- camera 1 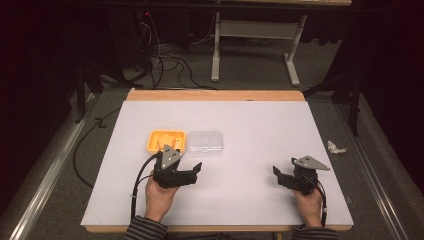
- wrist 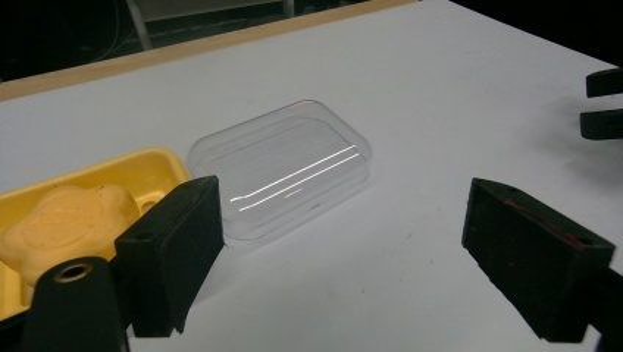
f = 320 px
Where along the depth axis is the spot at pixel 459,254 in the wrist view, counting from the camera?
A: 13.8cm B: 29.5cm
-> B
